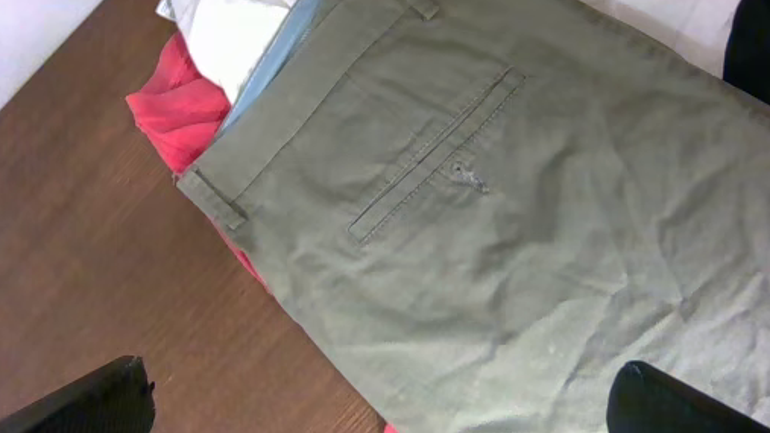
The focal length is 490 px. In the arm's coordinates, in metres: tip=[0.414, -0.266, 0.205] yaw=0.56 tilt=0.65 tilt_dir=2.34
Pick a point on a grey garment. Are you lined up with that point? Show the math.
Grey garment: at (524, 211)
Spot straight below the gripper: (432, 336)
Gap right in the picture ≈ 0.051 m
Gap up in the picture ≈ 0.066 m
Picture right, in the arm's axes = (cos(yaw), sin(yaw)) = (cos(0.56), sin(0.56)) = (0.847, 0.531)
Picture up, in the arm's axes = (-sin(yaw), cos(yaw)) = (-0.531, 0.847)
Move = gap right × picture right + gap up × picture up = 0.051 × (0.847, 0.531) + 0.066 × (-0.531, 0.847) = (0.008, 0.083) m
New position = tip + move = (0.414, -0.266) + (0.008, 0.083) = (0.422, -0.183) m
Distance to move = √(0.008² + 0.083²) = 0.083 m
Lined up (within 0.02 m)? 0.083 ≥ 0.02, so no
